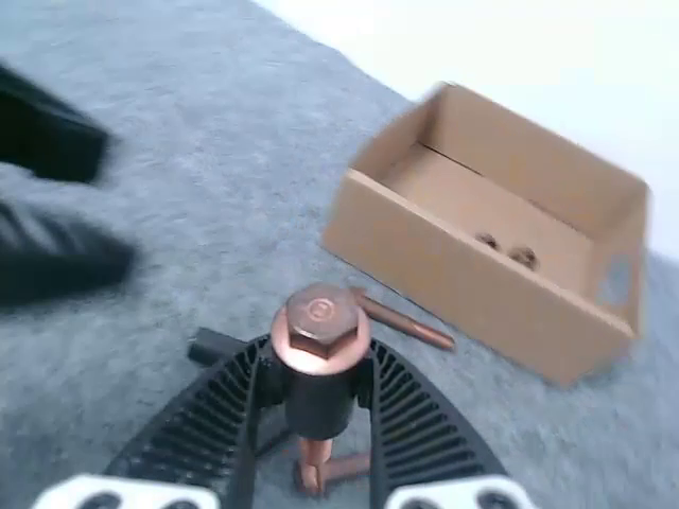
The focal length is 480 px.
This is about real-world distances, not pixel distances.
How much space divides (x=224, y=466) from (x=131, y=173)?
29.5cm

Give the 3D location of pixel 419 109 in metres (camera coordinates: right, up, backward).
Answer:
(0.057, 0.117, -0.387)

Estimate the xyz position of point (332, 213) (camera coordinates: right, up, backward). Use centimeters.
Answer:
(-1.1, 2.7, -31.1)

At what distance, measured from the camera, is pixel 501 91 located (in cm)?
45.9

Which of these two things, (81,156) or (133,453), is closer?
(133,453)

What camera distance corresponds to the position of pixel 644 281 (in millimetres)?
299

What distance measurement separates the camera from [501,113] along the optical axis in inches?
15.84

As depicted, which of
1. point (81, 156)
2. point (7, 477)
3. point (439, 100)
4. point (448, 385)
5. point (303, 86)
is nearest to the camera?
point (81, 156)

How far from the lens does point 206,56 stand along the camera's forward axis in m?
0.455

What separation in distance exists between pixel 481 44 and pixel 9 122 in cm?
43.3

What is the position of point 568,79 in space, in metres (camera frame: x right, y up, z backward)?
(0.191, 0.154, -0.421)

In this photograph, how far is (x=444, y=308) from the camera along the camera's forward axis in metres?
0.308

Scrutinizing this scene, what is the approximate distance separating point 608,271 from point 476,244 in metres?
0.148

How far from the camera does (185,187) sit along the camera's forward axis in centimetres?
33.6

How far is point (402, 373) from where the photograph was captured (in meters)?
0.107

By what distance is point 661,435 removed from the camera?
0.303 metres

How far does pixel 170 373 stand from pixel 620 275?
297 millimetres

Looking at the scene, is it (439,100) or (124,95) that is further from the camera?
(439,100)

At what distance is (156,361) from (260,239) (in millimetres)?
107

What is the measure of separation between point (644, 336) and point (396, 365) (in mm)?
328

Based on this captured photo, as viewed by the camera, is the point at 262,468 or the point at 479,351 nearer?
the point at 262,468

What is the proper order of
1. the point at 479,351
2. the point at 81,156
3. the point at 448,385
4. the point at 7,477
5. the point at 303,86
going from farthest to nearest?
the point at 303,86, the point at 479,351, the point at 448,385, the point at 7,477, the point at 81,156

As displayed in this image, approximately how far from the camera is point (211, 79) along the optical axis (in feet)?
1.424
